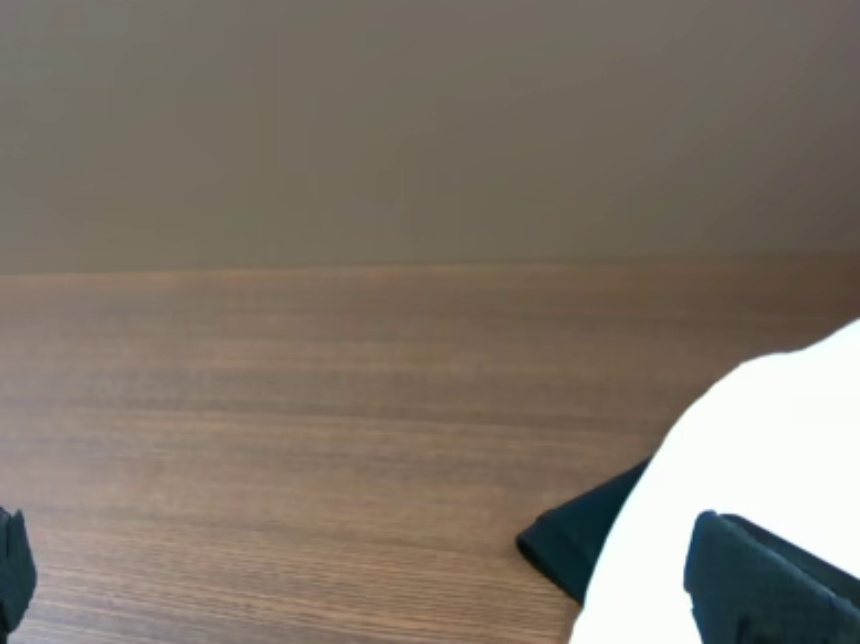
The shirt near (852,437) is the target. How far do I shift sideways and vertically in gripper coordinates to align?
Move 0.239 m to the right and 0.142 m down.

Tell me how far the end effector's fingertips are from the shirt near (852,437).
Around 0.350 m to the shirt near (852,437).

